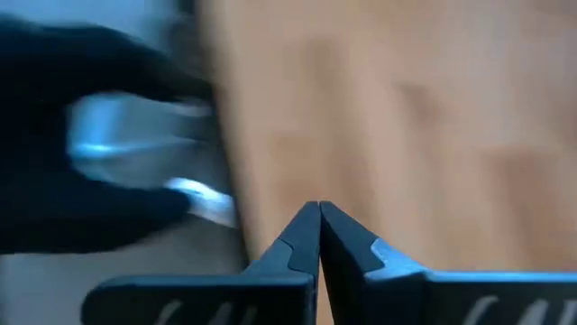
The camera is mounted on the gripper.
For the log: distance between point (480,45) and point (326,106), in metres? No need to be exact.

0.12m

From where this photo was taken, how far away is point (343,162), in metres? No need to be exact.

0.23m

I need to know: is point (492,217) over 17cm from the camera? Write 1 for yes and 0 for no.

1

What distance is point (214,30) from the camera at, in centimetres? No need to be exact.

25cm

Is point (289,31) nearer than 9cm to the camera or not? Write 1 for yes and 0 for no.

0

